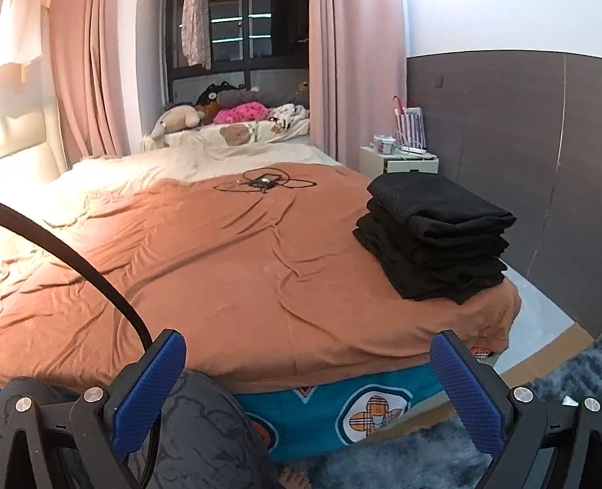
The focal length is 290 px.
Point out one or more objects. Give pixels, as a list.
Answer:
- orange bedspread (225, 269)
- grey shaggy rug (455, 475)

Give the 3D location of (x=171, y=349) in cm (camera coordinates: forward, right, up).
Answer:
(9.1, -4.4, -3.5)

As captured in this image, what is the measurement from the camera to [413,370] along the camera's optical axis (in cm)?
44.8

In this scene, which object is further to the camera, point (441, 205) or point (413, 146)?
point (413, 146)

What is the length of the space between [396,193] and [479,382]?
1.570ft

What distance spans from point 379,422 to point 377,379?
0.11m

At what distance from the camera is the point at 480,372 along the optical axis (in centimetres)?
7.7

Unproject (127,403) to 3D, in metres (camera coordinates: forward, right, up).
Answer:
(0.062, -0.047, -0.042)

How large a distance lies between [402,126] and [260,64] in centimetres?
152.7

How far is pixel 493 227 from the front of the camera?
430 millimetres

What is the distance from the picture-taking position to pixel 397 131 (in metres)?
1.96

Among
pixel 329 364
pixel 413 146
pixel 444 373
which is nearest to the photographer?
pixel 444 373

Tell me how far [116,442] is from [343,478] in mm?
690

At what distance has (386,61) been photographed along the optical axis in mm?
1770

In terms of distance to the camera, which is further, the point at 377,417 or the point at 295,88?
the point at 295,88

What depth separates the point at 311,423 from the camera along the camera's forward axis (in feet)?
1.51

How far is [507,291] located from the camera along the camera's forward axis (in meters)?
0.47

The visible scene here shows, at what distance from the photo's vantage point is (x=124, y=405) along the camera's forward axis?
0.201 feet
